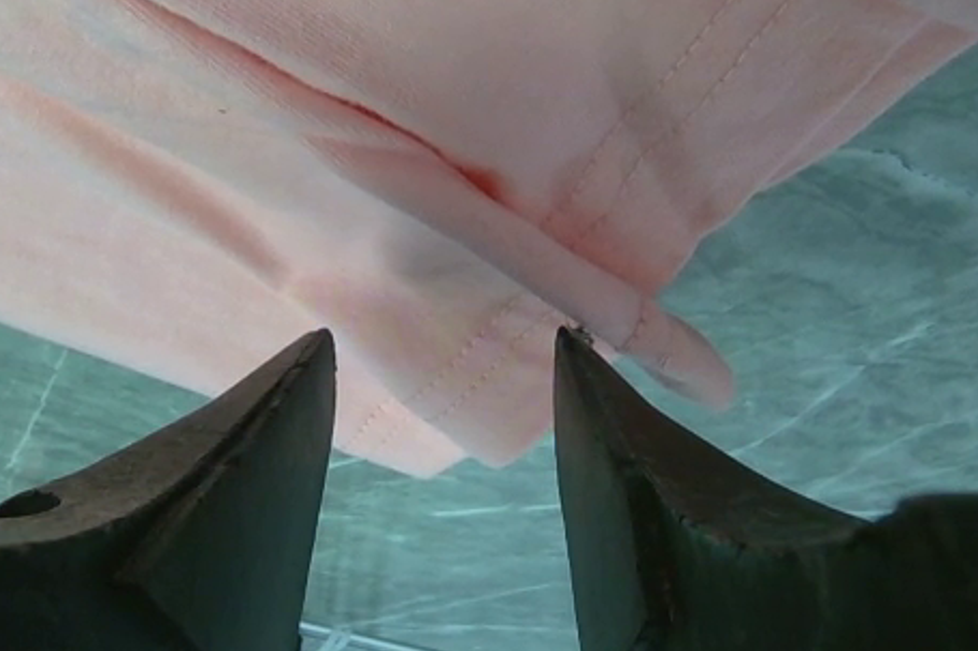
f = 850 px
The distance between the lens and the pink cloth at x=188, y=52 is 4.3 inches.
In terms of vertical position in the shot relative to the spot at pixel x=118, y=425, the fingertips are further up.
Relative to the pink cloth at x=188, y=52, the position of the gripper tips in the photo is lower.
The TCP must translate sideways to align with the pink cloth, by 1.2 inches left.
